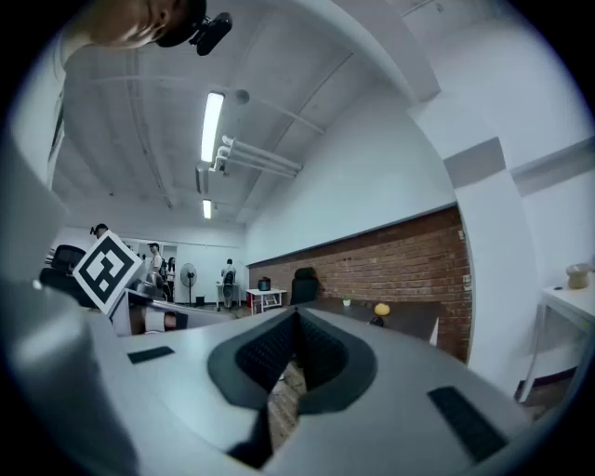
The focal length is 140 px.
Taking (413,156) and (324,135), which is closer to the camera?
(413,156)

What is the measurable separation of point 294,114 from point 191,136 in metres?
1.922

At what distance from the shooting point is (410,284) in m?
0.933

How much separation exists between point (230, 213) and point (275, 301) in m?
3.538

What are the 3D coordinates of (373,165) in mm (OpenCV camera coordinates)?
(699, -711, 1156)

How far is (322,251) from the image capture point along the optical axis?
73.22 inches

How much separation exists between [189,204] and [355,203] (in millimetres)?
5020

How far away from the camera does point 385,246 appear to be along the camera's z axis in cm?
115.9

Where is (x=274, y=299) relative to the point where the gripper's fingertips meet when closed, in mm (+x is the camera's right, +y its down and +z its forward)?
(-459, 1056, 2308)

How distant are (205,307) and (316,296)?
3.814 metres

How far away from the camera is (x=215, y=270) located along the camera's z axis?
4336 mm

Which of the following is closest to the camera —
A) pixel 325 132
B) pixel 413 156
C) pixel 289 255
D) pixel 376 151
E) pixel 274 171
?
pixel 413 156

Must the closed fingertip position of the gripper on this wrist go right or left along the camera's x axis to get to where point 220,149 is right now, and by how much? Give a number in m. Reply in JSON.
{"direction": "left", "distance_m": 1.133}

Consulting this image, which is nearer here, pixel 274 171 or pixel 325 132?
pixel 325 132

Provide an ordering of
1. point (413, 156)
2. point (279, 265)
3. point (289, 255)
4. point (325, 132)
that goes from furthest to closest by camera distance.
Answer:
point (279, 265)
point (289, 255)
point (325, 132)
point (413, 156)

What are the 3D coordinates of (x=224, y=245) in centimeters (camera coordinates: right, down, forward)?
(-273.8, 24.1, 468.9)

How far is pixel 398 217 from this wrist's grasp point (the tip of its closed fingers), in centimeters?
118.1

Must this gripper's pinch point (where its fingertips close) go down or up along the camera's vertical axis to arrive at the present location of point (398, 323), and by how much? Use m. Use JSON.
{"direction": "down", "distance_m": 0.416}

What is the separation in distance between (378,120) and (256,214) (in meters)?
3.914

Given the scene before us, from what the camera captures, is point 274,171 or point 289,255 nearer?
point 274,171

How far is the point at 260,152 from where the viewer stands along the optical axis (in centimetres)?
188.1

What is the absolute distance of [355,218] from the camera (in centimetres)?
130.8

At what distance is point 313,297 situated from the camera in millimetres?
1697

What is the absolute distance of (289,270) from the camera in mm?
2533

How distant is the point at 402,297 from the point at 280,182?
2.939m

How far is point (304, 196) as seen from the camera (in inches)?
82.37

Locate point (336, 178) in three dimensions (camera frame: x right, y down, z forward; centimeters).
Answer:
(43.0, -73.4, 156.5)
